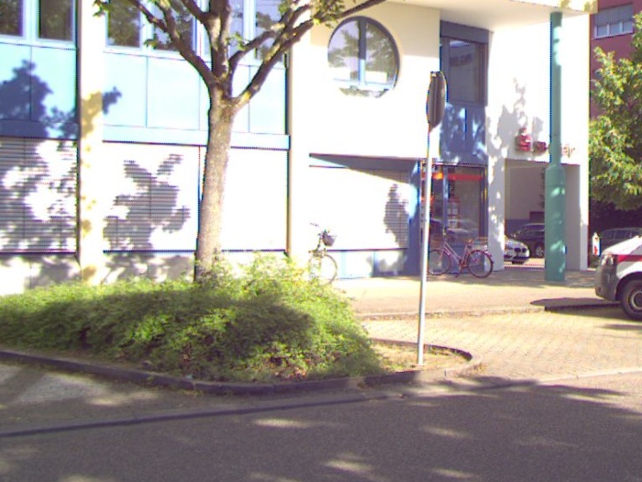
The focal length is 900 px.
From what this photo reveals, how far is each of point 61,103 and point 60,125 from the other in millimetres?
405

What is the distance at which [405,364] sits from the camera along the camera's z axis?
8.93 m

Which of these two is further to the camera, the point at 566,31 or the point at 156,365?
the point at 566,31

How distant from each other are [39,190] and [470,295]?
25.6ft

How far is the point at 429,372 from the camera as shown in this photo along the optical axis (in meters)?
9.09

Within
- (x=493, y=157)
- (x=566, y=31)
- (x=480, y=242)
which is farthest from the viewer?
(x=566, y=31)

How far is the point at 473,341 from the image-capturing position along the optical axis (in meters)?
11.0

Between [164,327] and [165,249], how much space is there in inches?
320

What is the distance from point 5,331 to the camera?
10752 millimetres

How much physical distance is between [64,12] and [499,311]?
927 cm

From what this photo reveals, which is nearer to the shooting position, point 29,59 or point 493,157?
point 29,59

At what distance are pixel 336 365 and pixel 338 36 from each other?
13676 millimetres

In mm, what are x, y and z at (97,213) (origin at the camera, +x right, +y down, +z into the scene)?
(-4006, -490, 17015)

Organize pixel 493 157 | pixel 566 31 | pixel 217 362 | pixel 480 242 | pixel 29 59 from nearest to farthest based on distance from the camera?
pixel 217 362, pixel 29 59, pixel 480 242, pixel 493 157, pixel 566 31

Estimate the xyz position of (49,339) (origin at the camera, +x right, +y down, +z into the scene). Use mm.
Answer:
(-2890, 1014, 10219)

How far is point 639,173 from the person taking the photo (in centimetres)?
3065

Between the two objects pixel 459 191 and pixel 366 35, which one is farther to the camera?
pixel 459 191

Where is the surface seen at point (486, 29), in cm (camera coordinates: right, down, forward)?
(452, -554, 2410)

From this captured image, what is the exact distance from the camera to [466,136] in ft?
77.7

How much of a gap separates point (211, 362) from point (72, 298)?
88.8 inches

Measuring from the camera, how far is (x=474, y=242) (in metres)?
21.7

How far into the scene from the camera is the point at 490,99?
24.3 m

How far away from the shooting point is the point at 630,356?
10.00 metres
